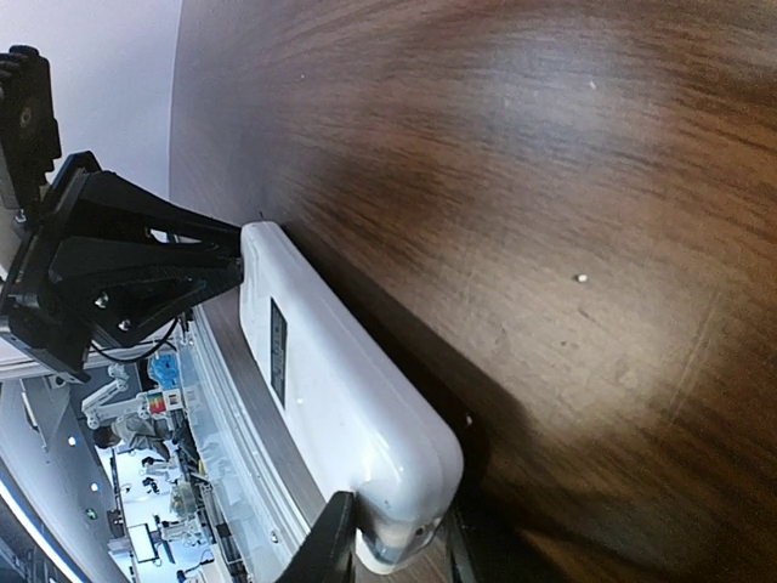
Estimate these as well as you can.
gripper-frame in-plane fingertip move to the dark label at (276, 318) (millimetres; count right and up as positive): [-40, 27]
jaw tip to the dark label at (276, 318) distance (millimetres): 70
